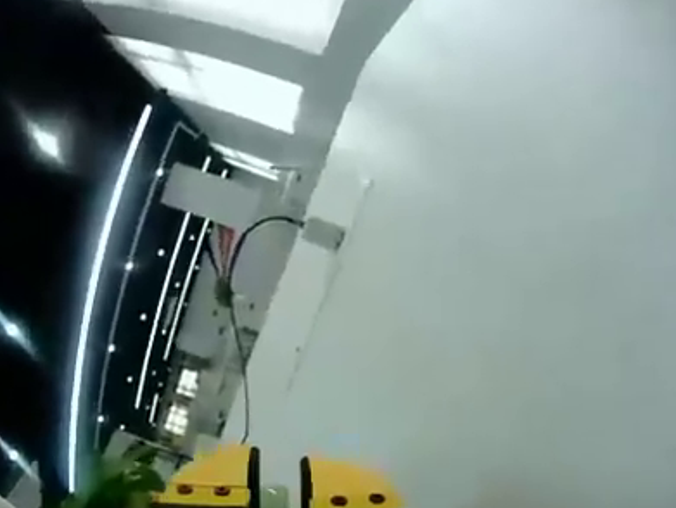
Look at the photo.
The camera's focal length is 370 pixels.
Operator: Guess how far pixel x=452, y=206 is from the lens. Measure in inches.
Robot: Approx. 8.8 inches.
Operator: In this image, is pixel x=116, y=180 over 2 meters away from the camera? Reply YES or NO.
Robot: YES.
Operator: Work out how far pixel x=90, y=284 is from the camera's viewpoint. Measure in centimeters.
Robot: Approx. 351.0 centimeters.
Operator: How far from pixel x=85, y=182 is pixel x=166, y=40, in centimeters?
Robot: Approx. 173.4 centimeters.
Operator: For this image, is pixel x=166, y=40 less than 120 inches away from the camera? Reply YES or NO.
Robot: YES.
